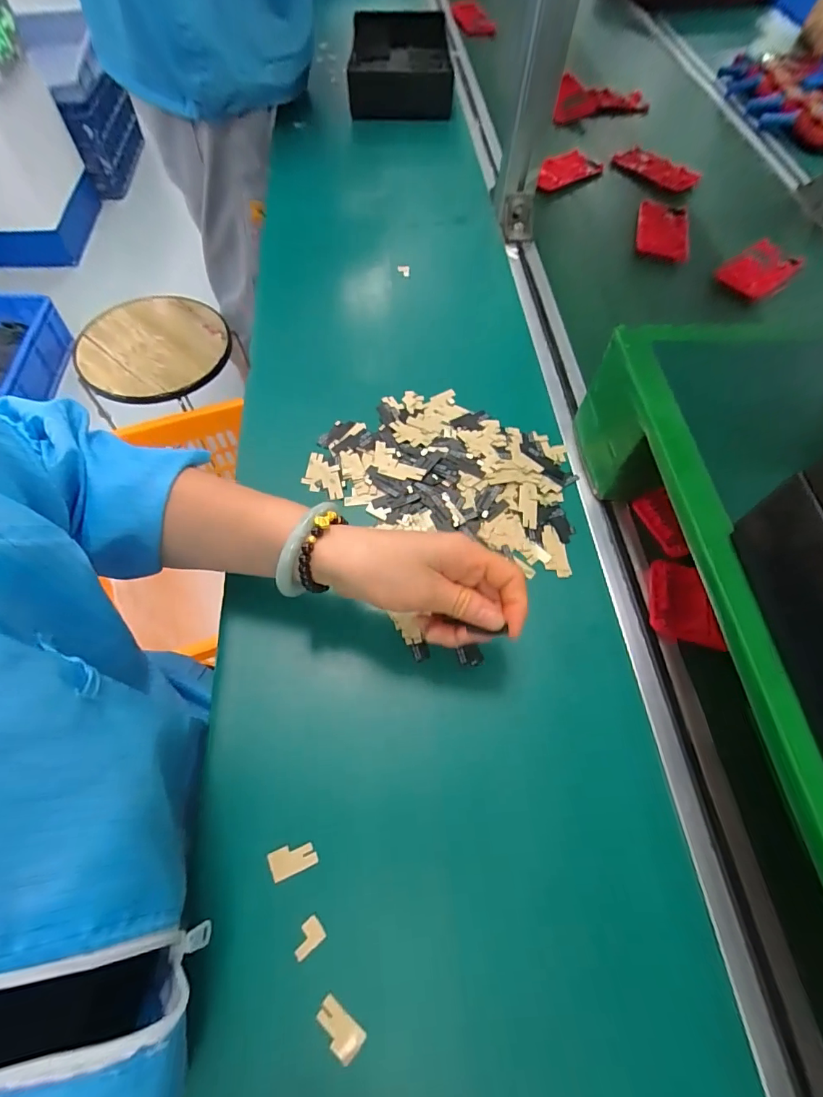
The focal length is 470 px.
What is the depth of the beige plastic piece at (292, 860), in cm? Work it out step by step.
Opposite edges: (269, 870), (315, 850)
True size ~ 3.1 cm
Size in the image = sqrt((315 - 269)**2 + (870 - 850)**2) = 50 px
Depth = focal length * true size / size in the image = 470 * 3.1 / 50 = 29.1 cm
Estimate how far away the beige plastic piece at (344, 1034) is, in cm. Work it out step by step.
Opposite edges: (319, 1008), (359, 1052)
True size ~ 3.2 cm
Size in the image = sqrt((359 - 319)**2 + (1052 - 1008)**2) = 59 px
Depth = focal length * true size / size in the image = 470 * 3.2 / 59 = 25.5 cm
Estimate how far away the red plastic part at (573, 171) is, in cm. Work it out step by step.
Opposite edges: (536, 187), (602, 165)
True size ~ 10.1 cm
Size in the image = sqrt((602 - 536)**2 + (187 - 165)**2) = 70 px
Depth = focal length * true size / size in the image = 470 * 10.1 / 70 = 67.8 cm
